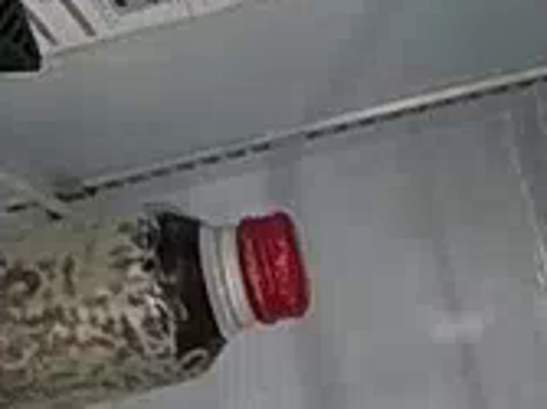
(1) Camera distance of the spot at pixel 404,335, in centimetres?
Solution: I'd say 38.1cm.
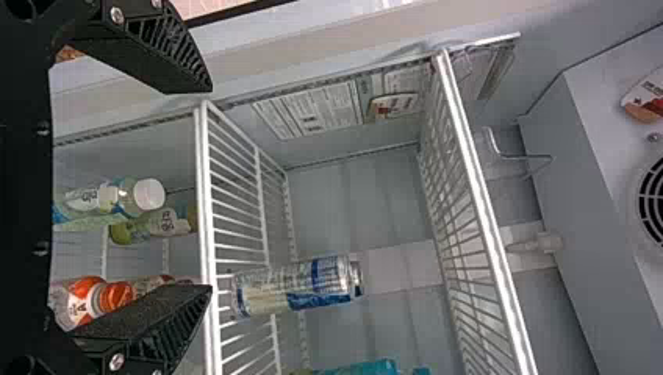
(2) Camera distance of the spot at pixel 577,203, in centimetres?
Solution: I'd say 50.0cm.
